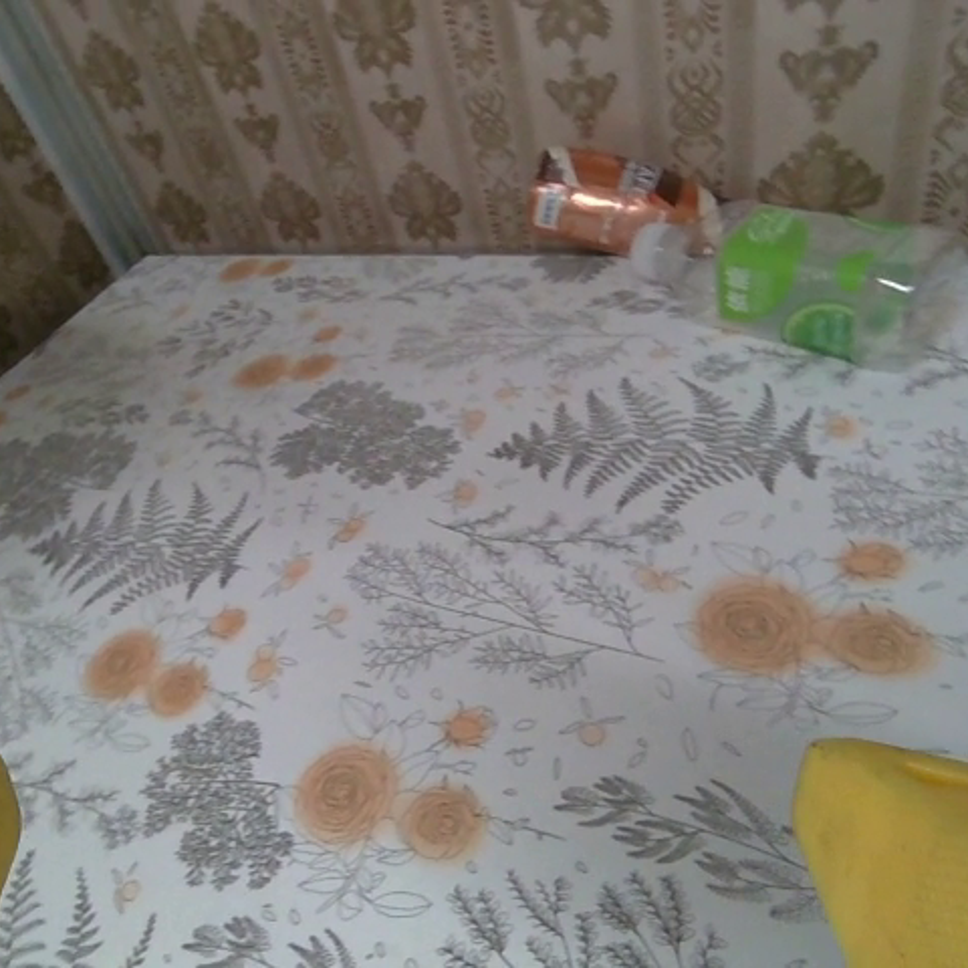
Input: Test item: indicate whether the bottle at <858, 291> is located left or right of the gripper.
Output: right
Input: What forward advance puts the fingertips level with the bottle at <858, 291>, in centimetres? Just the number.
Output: 29.3
